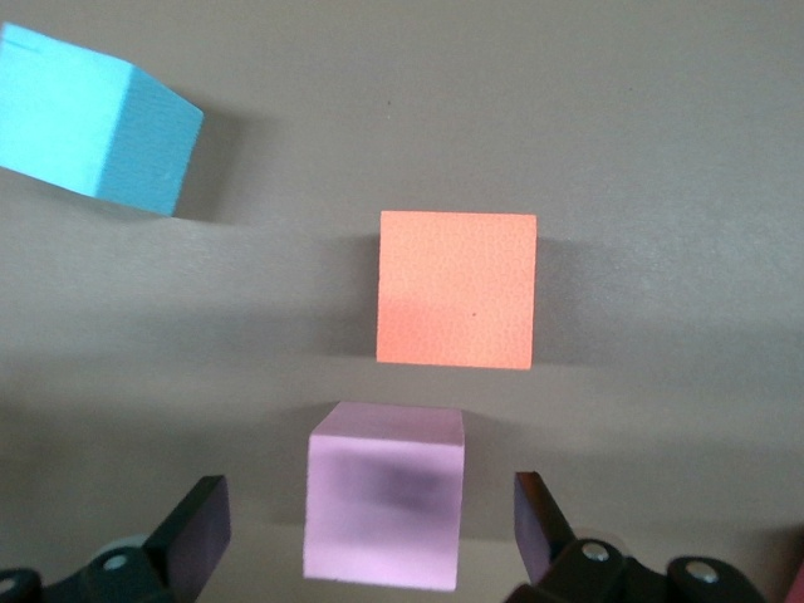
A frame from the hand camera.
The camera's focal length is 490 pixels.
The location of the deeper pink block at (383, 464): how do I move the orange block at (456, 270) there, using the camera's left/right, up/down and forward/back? left 27 millimeters, down 73 millimeters, forward 3 millimeters
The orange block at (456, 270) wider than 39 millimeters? yep
